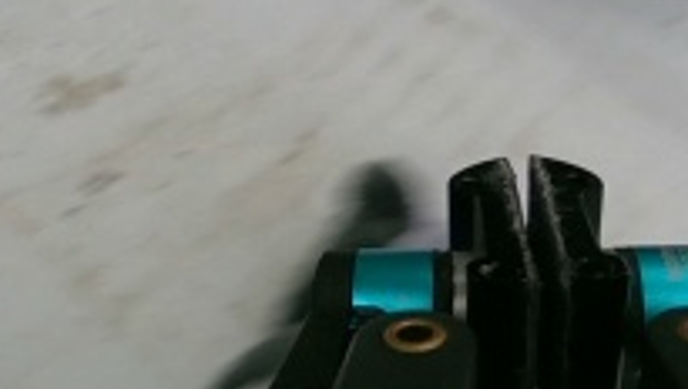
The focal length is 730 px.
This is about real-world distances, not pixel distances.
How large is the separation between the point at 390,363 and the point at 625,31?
6.37 inches

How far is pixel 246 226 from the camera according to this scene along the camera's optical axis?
178 mm

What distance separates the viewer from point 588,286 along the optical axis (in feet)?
0.274

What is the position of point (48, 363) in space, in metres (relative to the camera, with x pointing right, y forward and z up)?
(-0.062, 0.164, -0.037)

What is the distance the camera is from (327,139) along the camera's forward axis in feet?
0.623

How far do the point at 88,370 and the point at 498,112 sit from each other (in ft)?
0.375

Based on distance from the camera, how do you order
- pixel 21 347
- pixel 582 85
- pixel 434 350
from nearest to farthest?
1. pixel 434 350
2. pixel 21 347
3. pixel 582 85

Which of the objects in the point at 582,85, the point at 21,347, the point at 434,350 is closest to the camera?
the point at 434,350

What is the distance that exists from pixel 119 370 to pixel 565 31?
5.66 inches

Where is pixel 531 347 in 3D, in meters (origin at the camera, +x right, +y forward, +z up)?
(0.024, 0.088, -0.019)

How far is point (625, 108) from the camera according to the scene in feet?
0.609

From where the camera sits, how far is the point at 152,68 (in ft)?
0.687

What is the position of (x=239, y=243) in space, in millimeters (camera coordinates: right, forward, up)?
(-23, 175, -12)

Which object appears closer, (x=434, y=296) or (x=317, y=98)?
(x=434, y=296)

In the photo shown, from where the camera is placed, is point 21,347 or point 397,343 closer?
point 397,343

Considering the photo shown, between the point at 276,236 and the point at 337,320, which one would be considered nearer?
the point at 337,320

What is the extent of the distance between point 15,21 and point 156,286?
0.099 m

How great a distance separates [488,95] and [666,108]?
47mm

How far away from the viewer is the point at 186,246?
176 millimetres

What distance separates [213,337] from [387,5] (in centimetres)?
10.8

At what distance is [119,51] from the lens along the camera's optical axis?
0.702ft

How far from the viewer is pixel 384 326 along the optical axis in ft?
0.259

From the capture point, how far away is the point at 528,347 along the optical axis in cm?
8.8
